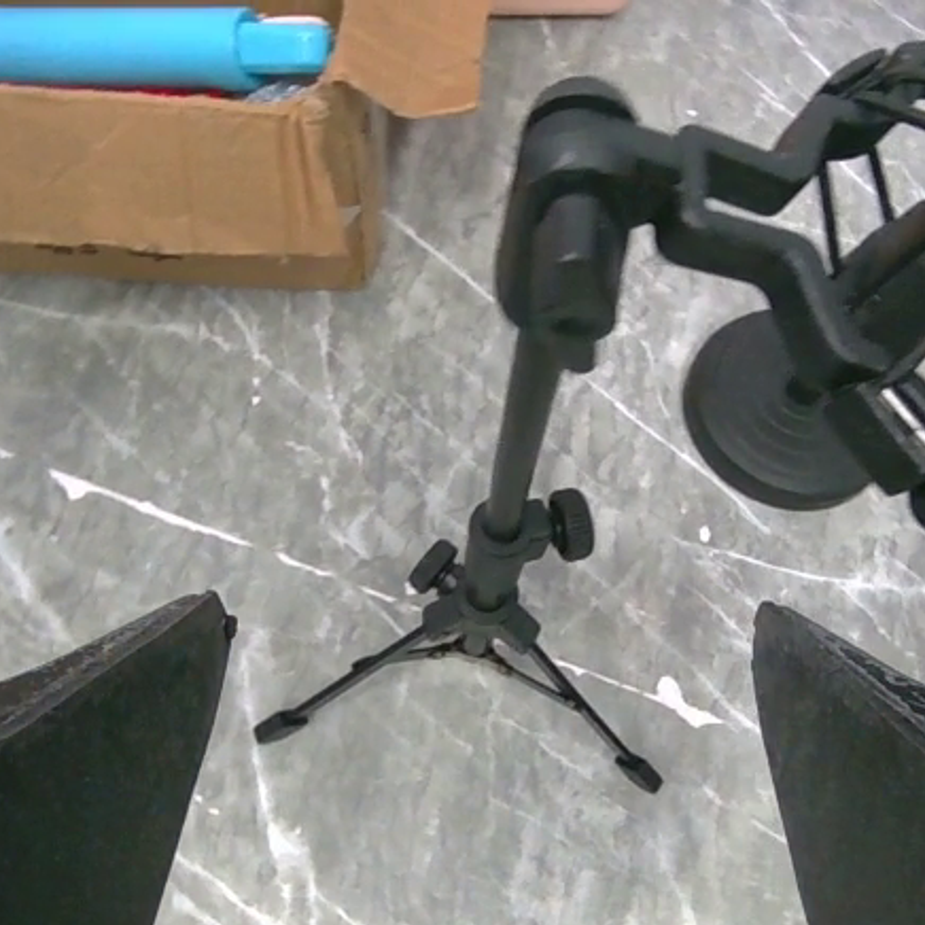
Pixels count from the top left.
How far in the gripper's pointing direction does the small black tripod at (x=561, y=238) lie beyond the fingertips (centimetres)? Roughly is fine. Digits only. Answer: 2
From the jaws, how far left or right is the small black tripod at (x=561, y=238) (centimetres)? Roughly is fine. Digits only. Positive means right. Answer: 1
